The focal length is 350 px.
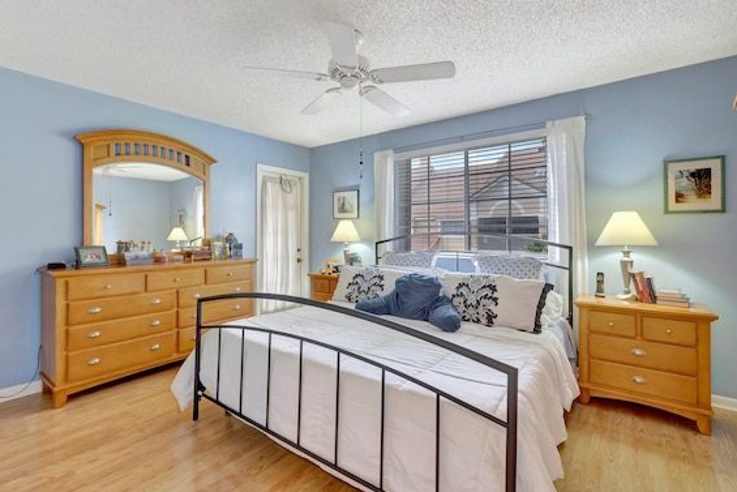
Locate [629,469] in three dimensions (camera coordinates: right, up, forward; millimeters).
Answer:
(1385, -1184, 1915)

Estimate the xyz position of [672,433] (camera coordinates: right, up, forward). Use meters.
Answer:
(1.89, -1.17, 2.24)

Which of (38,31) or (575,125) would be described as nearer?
(38,31)

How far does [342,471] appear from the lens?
1600mm

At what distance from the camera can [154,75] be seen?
270cm

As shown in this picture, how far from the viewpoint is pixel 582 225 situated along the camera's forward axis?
3.03 m

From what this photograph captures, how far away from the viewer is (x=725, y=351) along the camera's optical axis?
2.58 metres

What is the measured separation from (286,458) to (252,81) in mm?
2732

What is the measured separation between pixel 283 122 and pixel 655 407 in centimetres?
411

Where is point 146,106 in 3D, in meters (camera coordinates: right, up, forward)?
(-2.18, 1.37, 3.35)

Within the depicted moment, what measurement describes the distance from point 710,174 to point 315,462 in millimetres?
3278

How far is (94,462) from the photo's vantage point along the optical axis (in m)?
1.93

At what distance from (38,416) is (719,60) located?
5.45m

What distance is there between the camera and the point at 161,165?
3460mm

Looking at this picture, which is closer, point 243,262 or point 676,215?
point 676,215

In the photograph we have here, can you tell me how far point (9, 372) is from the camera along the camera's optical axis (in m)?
2.67

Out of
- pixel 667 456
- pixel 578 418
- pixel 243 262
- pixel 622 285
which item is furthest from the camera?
pixel 243 262

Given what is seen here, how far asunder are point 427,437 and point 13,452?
242 cm

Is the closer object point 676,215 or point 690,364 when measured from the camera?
point 690,364

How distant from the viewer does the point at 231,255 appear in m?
3.92

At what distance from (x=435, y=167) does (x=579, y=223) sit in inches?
62.9

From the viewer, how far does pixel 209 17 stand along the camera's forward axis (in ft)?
6.49

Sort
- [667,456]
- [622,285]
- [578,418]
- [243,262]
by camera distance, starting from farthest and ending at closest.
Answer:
[243,262] → [622,285] → [578,418] → [667,456]
